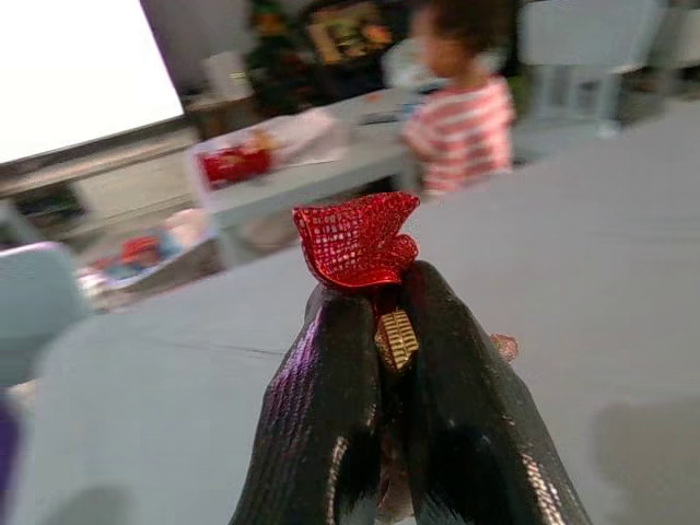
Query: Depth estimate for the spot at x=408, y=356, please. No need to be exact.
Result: ~7 centimetres
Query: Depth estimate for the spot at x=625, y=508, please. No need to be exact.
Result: ~14 centimetres
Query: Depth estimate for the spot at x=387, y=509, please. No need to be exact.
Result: ~8 centimetres
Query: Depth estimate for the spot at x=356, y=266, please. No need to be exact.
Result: ~8 centimetres
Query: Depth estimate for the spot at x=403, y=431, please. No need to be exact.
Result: ~7 centimetres
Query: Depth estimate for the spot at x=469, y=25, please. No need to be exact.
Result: ~83 centimetres
